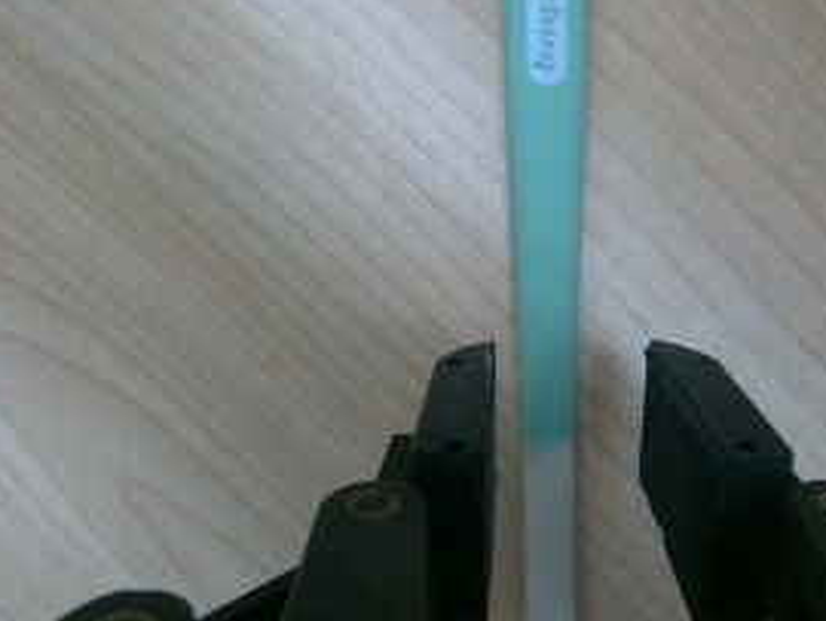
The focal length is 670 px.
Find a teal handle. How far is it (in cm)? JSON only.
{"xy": [552, 270], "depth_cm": 12.3}
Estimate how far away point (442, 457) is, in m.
0.072
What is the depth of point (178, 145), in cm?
12.2
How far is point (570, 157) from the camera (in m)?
0.122
